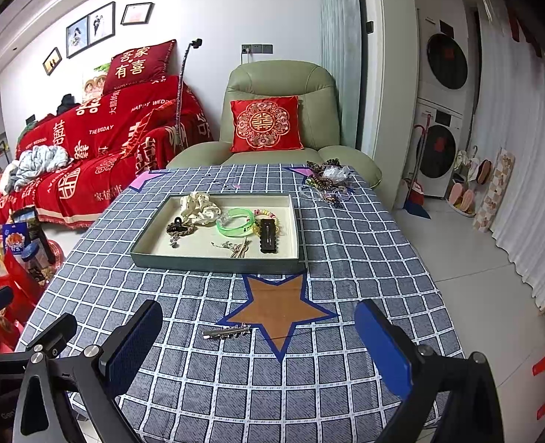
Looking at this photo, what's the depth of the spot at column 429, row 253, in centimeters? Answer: 124cm
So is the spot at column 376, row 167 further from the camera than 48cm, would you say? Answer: yes
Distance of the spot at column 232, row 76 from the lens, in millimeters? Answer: 1389mm
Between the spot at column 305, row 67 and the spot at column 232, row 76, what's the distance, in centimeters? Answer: 52cm
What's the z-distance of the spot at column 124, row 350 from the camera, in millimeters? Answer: 62mm
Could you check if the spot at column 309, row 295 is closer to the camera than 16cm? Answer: no
